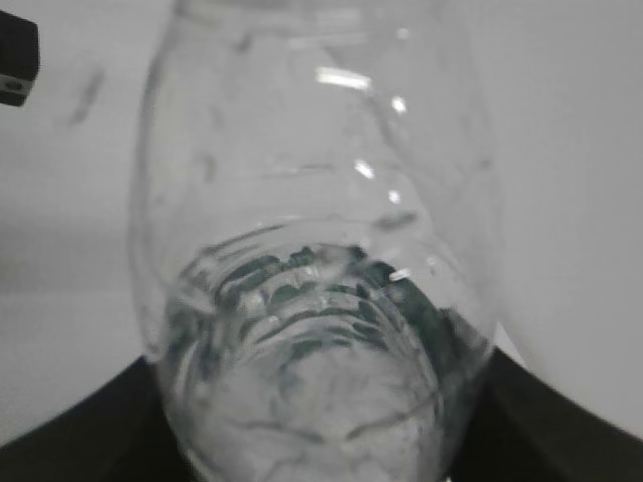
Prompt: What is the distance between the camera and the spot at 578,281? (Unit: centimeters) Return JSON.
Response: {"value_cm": 41.7}

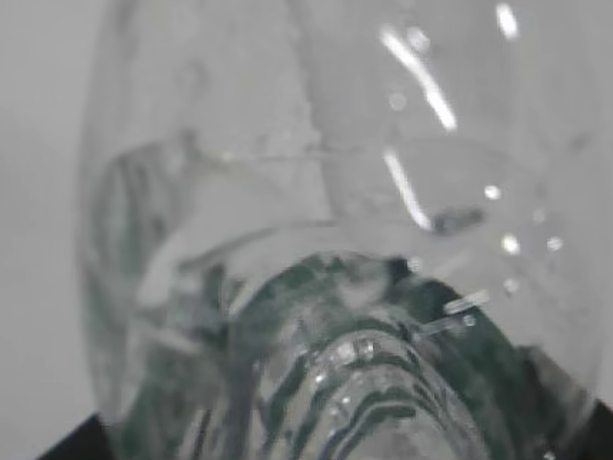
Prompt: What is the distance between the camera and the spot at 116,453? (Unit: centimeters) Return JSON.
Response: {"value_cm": 8.7}

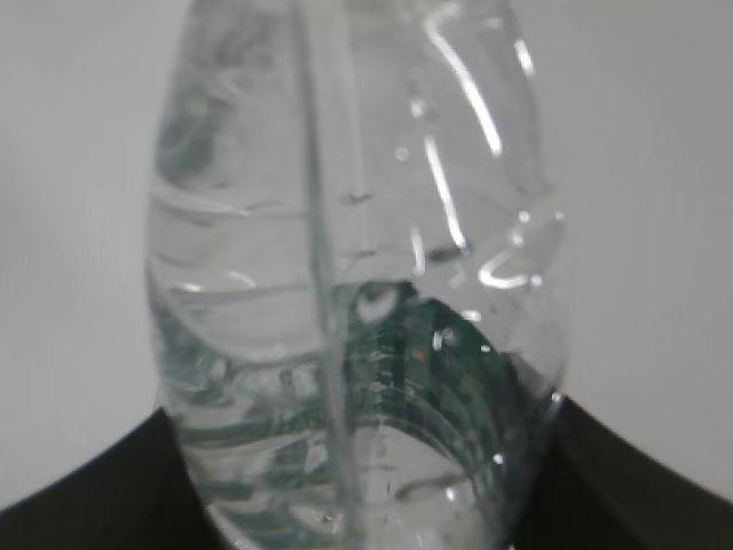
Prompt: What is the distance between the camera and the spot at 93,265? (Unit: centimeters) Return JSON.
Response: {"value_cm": 33.8}

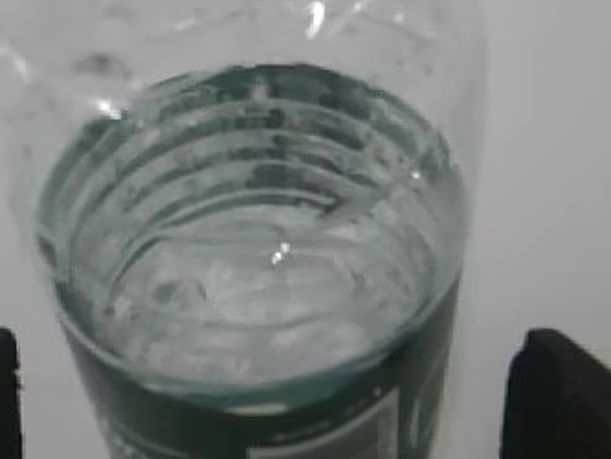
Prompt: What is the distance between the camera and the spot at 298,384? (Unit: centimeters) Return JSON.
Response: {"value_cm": 10.6}

